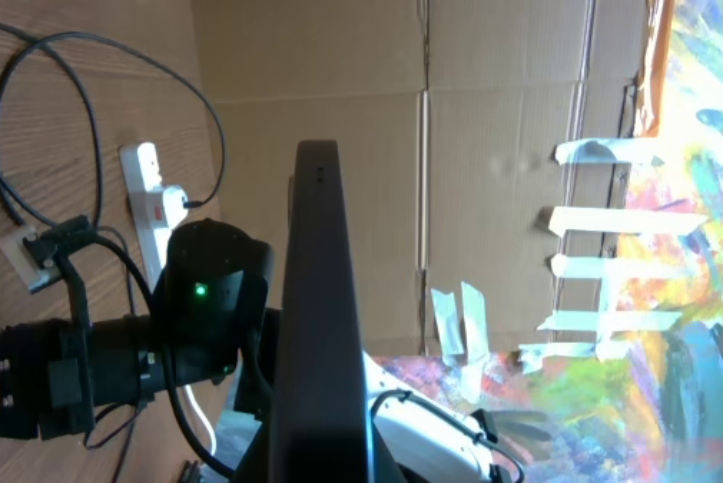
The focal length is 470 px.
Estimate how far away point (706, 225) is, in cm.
98.2
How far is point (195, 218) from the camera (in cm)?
83.0
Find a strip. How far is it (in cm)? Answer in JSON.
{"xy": [571, 220], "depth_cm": 98.4}
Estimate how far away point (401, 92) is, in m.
0.91
